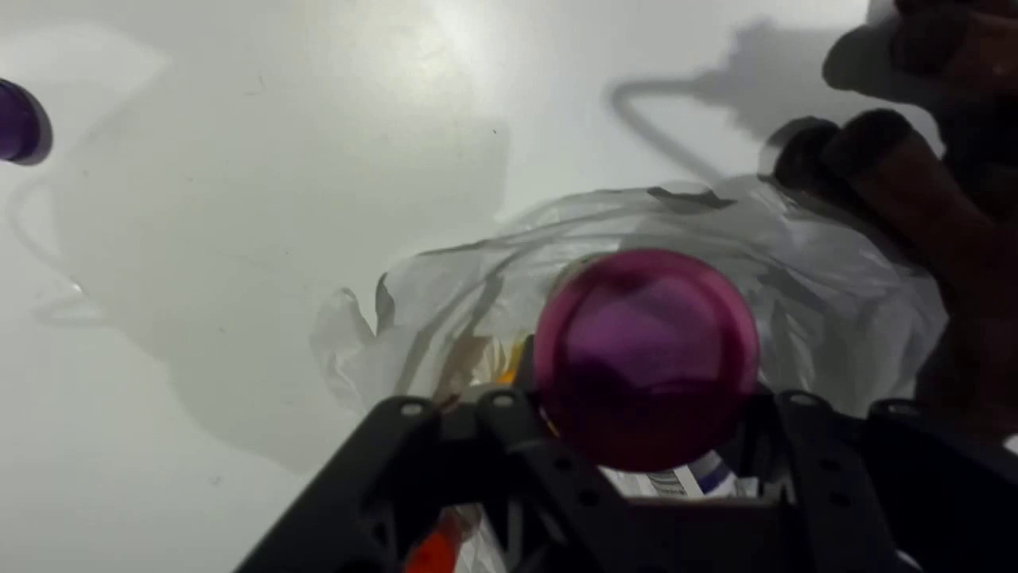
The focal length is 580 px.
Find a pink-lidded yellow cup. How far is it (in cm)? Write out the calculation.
Position in the image: (647, 326)
Endpoints: (534, 360), (758, 360)
Apparent size = 758 - 534 = 224 px
True size ≈ 5.1 cm
Depth = focal length · true size / apparent size = 580 · 5.1 / 224 = 13.2 cm
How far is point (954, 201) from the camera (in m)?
0.24
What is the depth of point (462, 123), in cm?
30.0
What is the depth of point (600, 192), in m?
0.30
